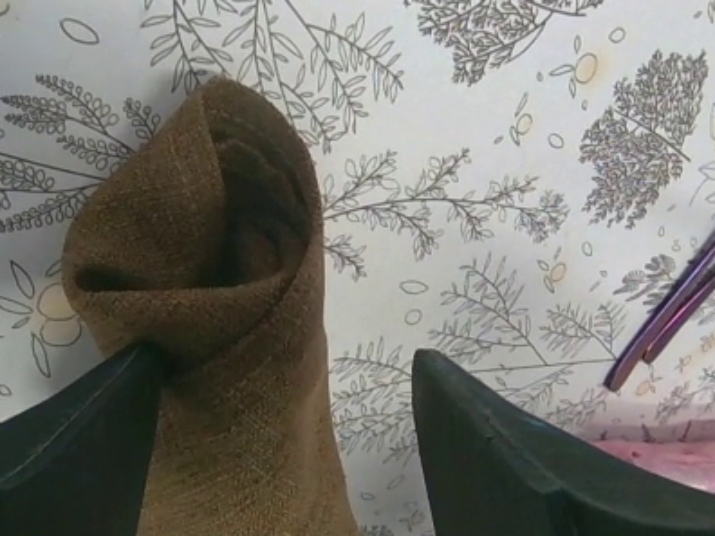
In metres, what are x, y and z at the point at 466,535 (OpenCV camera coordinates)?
(0.016, 0.040, 0.106)

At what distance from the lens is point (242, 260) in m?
0.162

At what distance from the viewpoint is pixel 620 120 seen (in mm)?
238

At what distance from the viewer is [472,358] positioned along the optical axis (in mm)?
253

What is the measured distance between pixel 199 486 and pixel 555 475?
0.097 m

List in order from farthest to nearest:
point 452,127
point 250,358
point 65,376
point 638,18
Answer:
point 638,18, point 452,127, point 65,376, point 250,358

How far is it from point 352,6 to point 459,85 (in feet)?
0.137

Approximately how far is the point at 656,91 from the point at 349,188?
11.8 centimetres

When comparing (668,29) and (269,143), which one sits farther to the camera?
(668,29)

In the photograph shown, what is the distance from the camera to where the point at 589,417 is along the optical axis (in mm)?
317

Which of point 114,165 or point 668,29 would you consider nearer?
point 114,165

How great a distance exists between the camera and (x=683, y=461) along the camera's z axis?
32.4cm

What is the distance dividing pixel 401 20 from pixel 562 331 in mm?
146

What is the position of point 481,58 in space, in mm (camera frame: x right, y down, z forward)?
(33, -57, 196)

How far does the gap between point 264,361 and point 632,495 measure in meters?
0.088

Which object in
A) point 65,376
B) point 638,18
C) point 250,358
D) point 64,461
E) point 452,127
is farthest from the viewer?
point 638,18

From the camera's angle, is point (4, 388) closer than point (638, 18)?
Yes

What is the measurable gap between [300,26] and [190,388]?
0.281 ft

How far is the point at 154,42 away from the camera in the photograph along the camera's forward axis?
5.74 inches

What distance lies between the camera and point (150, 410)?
14.0 cm

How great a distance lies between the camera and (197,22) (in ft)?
0.490

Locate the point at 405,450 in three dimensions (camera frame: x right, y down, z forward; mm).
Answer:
(17, 66, 257)

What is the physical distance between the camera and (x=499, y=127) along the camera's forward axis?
21.0 centimetres
